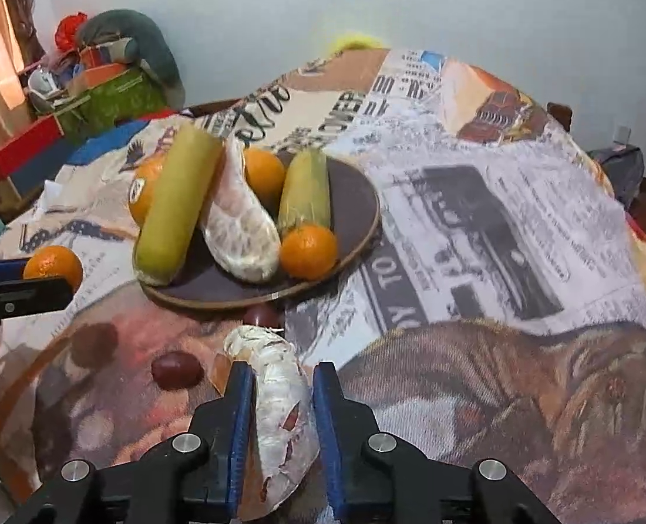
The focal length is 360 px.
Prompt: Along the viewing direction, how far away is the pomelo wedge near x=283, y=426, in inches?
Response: approx. 3.8 in

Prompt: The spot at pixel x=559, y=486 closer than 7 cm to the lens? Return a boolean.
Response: false

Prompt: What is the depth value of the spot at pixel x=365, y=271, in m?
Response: approx. 0.226 m

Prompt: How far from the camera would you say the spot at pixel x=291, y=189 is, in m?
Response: approx. 0.250 m

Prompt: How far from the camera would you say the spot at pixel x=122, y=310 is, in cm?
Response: approx. 22.1 cm

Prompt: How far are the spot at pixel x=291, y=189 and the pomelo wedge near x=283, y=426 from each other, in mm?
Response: approx. 182 mm

